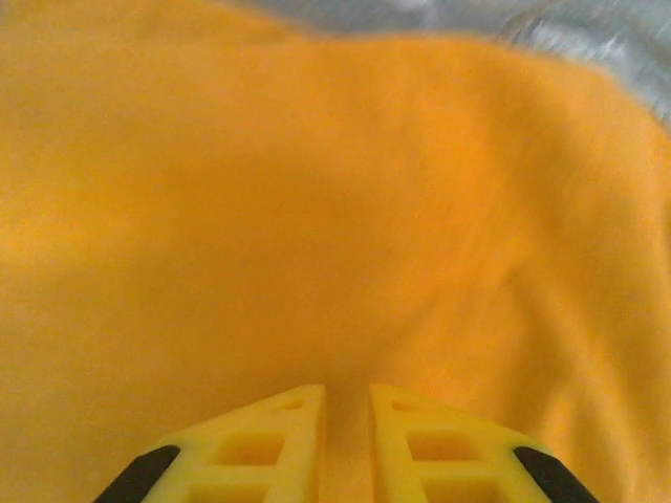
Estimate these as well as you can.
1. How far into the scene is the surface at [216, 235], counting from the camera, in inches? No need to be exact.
about 4 in
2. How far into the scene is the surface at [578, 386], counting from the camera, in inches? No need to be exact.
about 5 in
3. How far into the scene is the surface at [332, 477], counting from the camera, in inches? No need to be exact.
about 4 in
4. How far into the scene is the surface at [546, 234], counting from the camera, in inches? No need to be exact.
about 5 in
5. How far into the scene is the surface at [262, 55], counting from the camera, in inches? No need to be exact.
about 4 in
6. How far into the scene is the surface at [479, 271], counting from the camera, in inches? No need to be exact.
about 4 in
